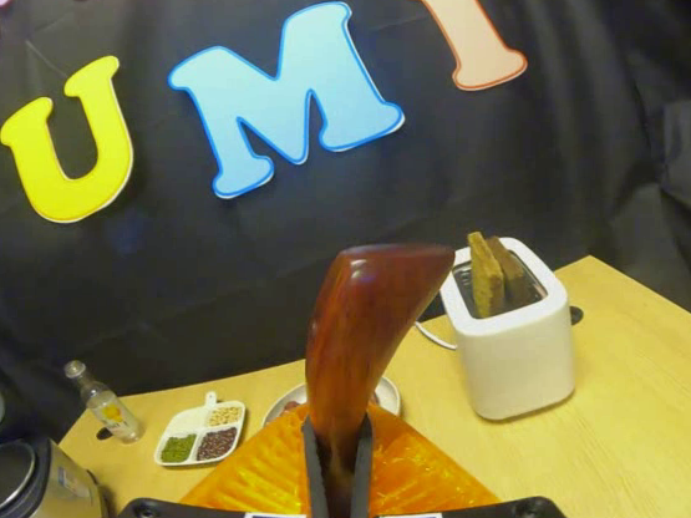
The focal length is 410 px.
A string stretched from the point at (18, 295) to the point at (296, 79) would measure 80.8 centimeters.
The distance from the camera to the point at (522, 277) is 38.2 centimeters.
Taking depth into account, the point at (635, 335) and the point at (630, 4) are 68.5 centimeters apart.
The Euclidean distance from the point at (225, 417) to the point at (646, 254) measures 88.2 centimeters.
